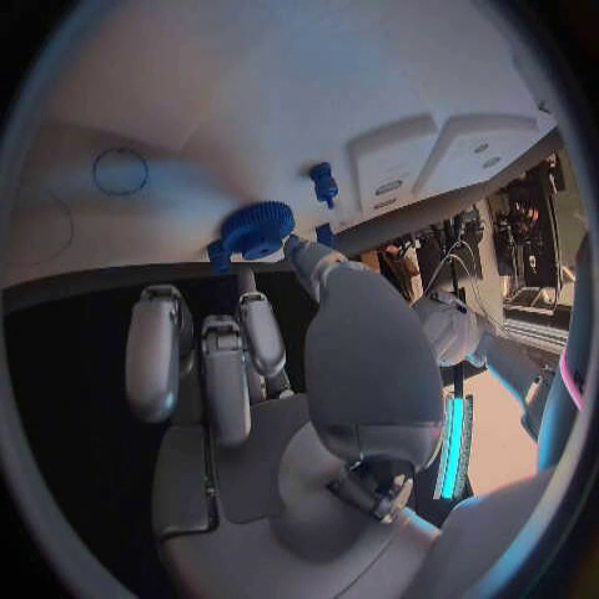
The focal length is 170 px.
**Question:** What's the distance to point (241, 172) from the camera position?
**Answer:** It's 73 millimeters away.

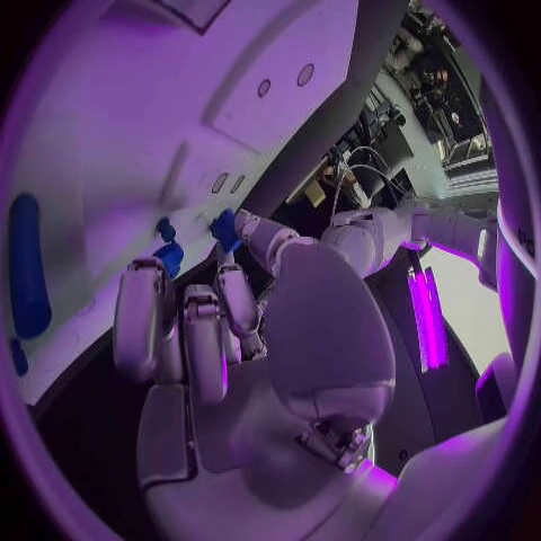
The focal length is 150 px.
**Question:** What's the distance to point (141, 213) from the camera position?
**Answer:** It's 87 millimeters away.

